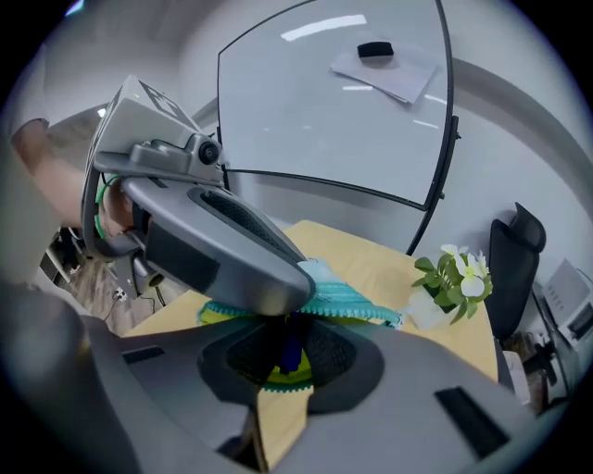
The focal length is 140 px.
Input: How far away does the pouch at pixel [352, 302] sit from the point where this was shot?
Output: That's 7.2 cm.
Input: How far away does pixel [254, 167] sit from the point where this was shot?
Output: That's 73.0 cm.
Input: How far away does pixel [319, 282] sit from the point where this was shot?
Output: That's 7.9 cm.
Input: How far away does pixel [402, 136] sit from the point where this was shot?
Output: That's 31.1 cm.
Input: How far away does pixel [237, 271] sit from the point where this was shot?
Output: That's 6.0 cm.
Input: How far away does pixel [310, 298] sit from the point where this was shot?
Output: That's 7.6 cm.
